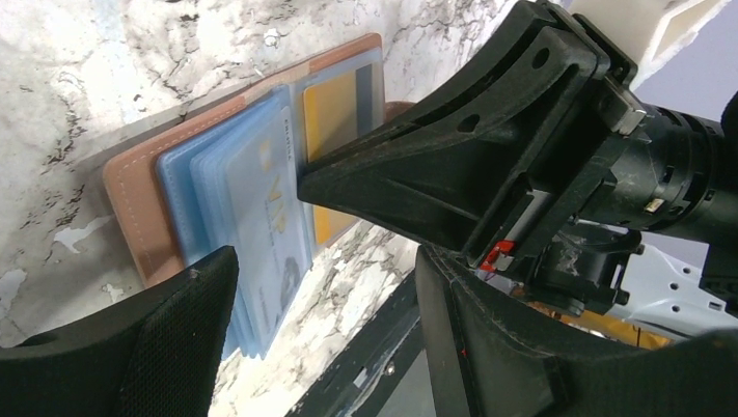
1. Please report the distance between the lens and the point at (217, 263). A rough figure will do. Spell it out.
five inches
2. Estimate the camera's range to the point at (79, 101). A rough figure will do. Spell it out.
five inches
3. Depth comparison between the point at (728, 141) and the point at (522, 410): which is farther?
the point at (728, 141)
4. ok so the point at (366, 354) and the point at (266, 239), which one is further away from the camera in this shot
the point at (366, 354)
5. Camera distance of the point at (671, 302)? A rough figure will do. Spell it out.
fifteen inches
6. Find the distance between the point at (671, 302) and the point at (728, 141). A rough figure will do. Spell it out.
ten inches
